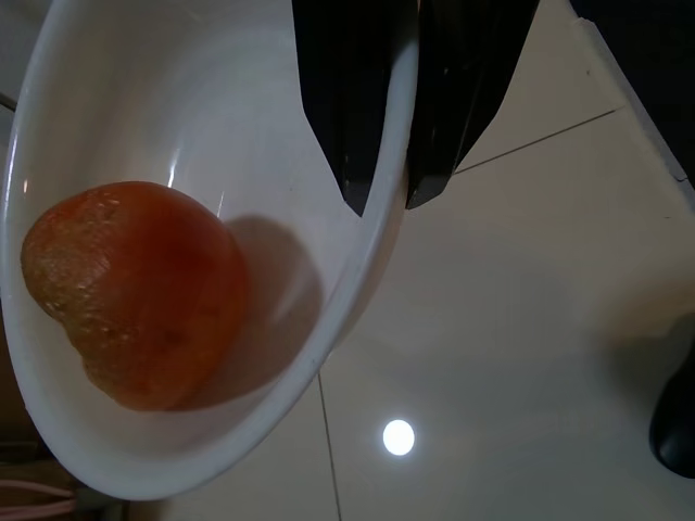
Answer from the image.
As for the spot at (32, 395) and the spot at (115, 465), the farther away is the spot at (32, 395).
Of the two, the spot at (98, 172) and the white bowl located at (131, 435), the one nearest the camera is the white bowl located at (131, 435).
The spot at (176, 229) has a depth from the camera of 11.8 centimeters.
